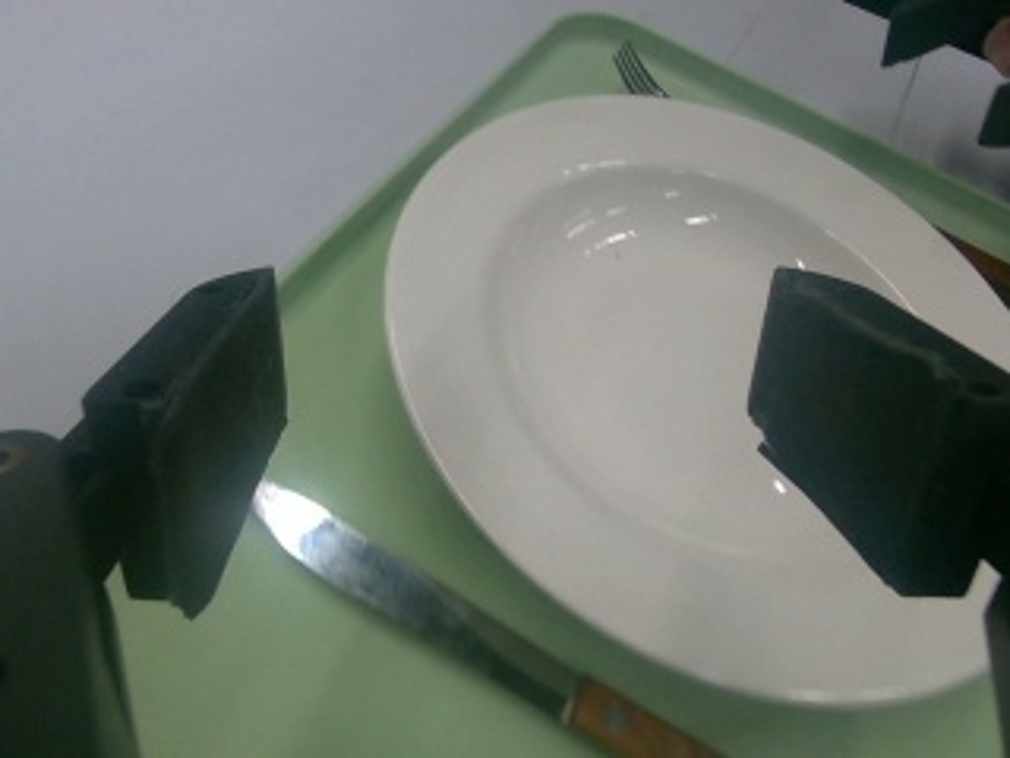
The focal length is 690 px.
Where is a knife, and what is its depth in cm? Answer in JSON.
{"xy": [348, 560], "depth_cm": 17.9}
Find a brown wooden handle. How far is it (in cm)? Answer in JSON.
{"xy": [604, 718], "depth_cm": 16.4}
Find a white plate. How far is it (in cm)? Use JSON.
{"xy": [604, 222], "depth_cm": 25.5}
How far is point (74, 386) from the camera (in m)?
0.20
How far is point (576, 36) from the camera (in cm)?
33.5
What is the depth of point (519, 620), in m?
0.18
